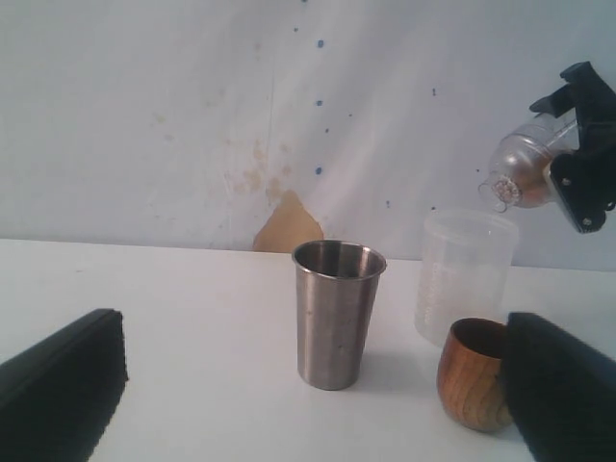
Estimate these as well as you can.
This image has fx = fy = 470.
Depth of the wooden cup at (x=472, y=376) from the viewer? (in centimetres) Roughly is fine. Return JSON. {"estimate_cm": 39}
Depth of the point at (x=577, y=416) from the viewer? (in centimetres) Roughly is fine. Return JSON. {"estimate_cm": 9}
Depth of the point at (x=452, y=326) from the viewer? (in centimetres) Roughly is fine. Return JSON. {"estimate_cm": 43}
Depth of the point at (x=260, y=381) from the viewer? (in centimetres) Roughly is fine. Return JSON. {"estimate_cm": 45}
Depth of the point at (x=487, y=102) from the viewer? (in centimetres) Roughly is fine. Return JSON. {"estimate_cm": 70}
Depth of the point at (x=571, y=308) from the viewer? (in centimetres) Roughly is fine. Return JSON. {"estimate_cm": 64}
